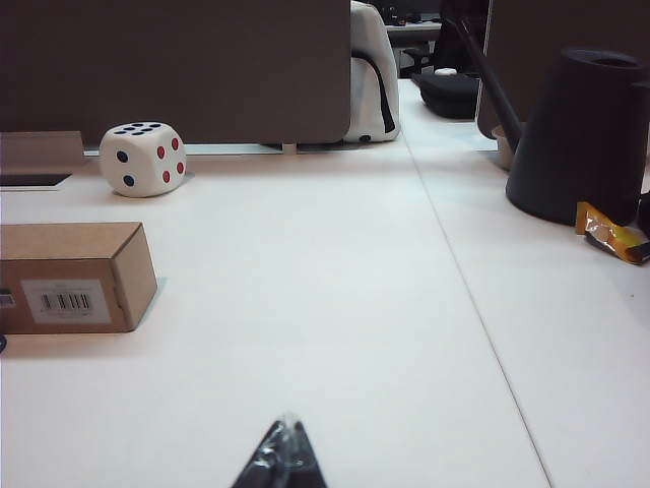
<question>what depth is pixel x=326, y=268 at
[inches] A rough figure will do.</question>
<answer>17</answer>
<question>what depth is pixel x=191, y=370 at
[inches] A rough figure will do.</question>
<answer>13</answer>
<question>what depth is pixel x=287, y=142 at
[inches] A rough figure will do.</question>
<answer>29</answer>
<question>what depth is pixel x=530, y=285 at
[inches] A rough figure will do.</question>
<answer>16</answer>
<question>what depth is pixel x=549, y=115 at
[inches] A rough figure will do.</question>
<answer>20</answer>
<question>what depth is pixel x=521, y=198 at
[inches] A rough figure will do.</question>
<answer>21</answer>
